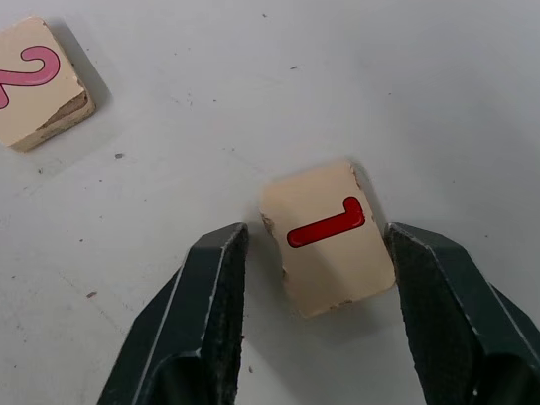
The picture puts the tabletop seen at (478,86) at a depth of 11.7cm.
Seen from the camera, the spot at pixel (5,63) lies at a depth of 11.4cm.
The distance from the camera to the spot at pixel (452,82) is 11.7cm.
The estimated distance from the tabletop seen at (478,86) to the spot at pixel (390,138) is 3.4cm.
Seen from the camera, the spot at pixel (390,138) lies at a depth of 11.2cm.
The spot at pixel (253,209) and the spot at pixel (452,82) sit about 7.2cm from each other.
